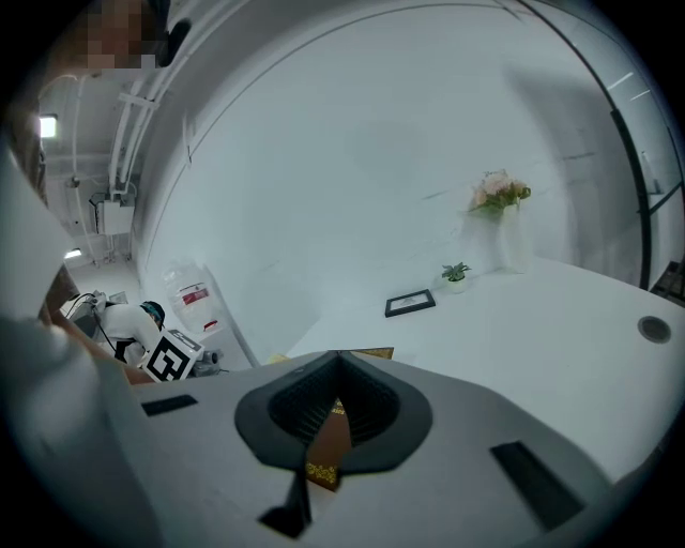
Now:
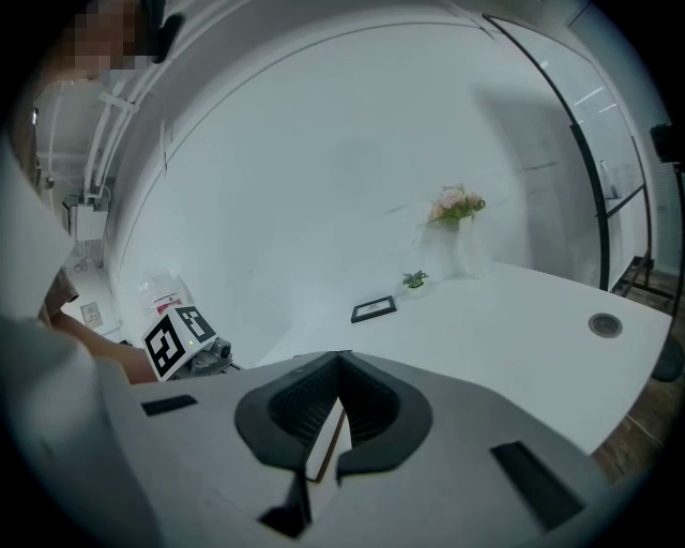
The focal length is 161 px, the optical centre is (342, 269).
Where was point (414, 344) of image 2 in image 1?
[460, 342]
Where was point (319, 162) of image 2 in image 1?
[350, 146]
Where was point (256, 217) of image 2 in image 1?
[284, 205]
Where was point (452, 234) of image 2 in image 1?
[494, 225]
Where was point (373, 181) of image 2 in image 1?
[409, 165]
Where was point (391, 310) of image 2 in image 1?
[428, 305]
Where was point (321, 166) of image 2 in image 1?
[353, 150]
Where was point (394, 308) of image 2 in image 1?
[432, 303]
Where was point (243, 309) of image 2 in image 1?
[270, 299]
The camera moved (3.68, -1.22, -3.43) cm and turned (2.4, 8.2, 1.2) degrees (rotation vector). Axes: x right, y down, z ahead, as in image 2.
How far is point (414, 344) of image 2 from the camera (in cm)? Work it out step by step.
Same point in image 1: (460, 342)
Lens distortion: too large to triangulate
Estimated depth ≈ 31.5 cm
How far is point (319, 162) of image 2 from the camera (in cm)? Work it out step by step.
Same point in image 1: (350, 146)
Lens distortion: too large to triangulate
Estimated depth ≈ 56.4 cm
